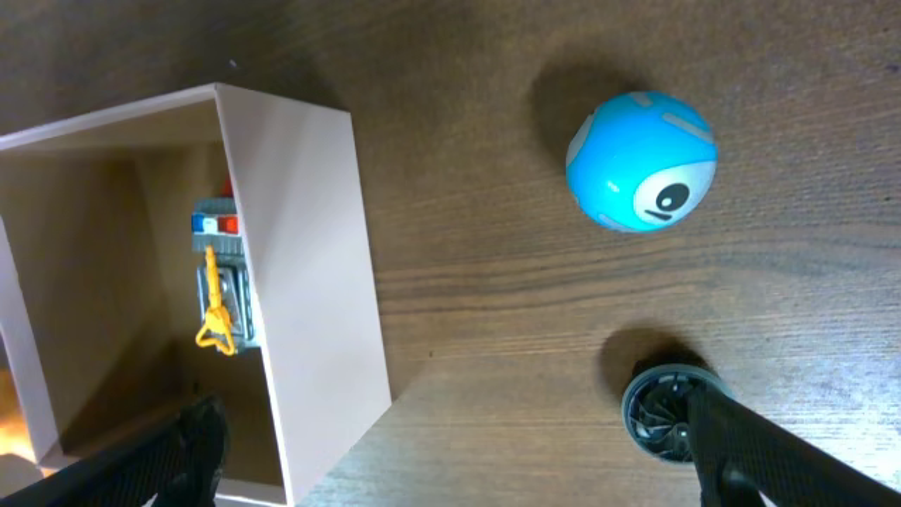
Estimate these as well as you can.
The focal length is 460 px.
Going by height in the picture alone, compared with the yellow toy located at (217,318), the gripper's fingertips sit lower.
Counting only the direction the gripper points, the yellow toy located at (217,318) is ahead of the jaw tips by 124 mm.
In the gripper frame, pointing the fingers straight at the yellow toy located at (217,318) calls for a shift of 117 mm left and 56 mm down.
